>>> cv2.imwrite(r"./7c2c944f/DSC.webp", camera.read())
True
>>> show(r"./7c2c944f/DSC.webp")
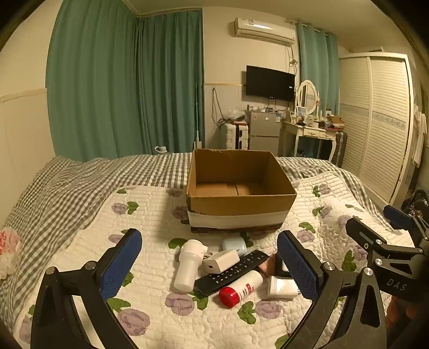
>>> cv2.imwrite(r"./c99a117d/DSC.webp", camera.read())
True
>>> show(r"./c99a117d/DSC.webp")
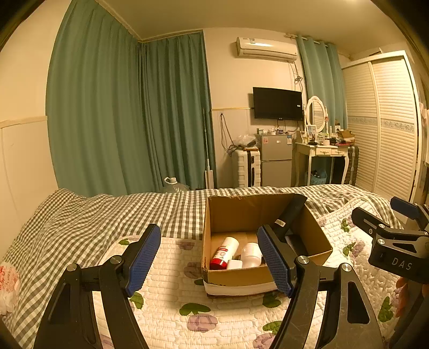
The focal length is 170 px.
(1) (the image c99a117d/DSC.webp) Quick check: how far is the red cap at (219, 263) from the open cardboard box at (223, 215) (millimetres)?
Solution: Approximately 119 mm.
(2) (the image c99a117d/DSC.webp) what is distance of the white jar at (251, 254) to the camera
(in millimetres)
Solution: It's roughly 291 mm from the lens.
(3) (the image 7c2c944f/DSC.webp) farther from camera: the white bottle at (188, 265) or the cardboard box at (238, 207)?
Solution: The cardboard box is further away.
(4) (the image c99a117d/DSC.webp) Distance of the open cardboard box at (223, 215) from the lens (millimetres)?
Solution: The open cardboard box at (223, 215) sits about 375 mm away.
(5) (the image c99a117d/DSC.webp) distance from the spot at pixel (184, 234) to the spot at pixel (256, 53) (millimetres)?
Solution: Roughly 2329 mm in a straight line.
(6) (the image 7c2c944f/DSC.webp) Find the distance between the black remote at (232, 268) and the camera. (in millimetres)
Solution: Roughly 265 mm from the viewpoint.
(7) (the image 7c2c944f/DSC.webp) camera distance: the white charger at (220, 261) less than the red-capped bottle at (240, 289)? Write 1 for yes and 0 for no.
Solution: 0
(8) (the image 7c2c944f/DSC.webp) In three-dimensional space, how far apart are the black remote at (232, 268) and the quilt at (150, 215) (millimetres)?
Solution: ~223 mm
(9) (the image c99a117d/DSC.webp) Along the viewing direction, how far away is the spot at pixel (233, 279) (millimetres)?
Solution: Maybe 205 mm.
